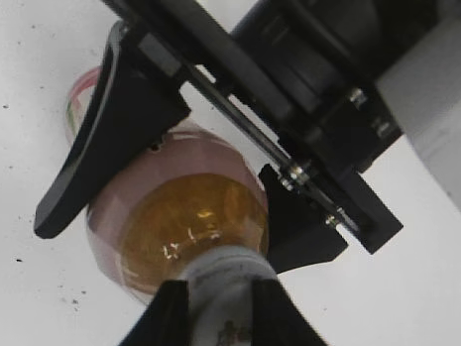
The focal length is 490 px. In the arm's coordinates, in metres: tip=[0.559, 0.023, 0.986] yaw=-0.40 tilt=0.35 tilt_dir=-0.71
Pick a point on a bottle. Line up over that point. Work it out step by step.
Bottle: at (175, 212)
Spot straight below the gripper: (221, 321)
Gap right in the image ≈ -0.005 m
Gap up in the image ≈ 0.019 m
Image right, in the arm's axes = (cos(yaw), sin(yaw)) = (cos(-0.40), sin(-0.40)) = (0.921, -0.389)
Image up, in the arm's axes = (-sin(yaw), cos(yaw)) = (0.389, 0.921)
Move = gap right * image right + gap up * image up = -0.005 * (0.921, -0.389) + 0.019 * (0.389, 0.921) = (0.003, 0.019) m
Goal = tip + move = (0.559, 0.023) + (0.003, 0.019) = (0.562, 0.042) m
Length of the move = sqrt(0.003^2 + 0.019^2) = 0.019 m
Lined up before moving (within 0.02 m)? 0.019 < 0.02, so yes
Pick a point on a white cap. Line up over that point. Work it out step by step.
White cap: at (222, 328)
Spot straight below the gripper: (221, 321)
Gap right in the image ≈ -0.003 m
Gap up in the image ≈ 0.005 m
Image right, in the arm's axes = (cos(yaw), sin(yaw)) = (cos(-0.40), sin(-0.40)) = (0.921, -0.389)
Image up, in the arm's axes = (-sin(yaw), cos(yaw)) = (0.389, 0.921)
Move = gap right * image right + gap up * image up = -0.003 * (0.921, -0.389) + 0.005 * (0.389, 0.921) = (-0.001, 0.006) m
Goal = tip + move = (0.559, 0.023) + (-0.001, 0.006) = (0.558, 0.029) m
Length of the move = sqrt((-0.001)^2 + 0.006^2) = 0.006 m
Lined up before moving (within 0.02 m)? 0.006 < 0.02, so yes
